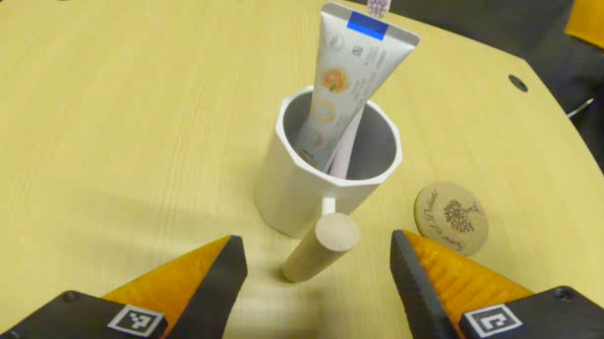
The estimated depth of pixel (229, 58) from the camera is 34 cm.
From the viewpoint of this photo, pixel (252, 162) is 27 cm away.
The camera's distance to pixel (151, 21) comes out to 34 cm.
In this image, the depth of pixel (257, 239) is roughly 23 cm.
Relative to the camera, pixel (395, 106) sits at a depth of 37 cm.
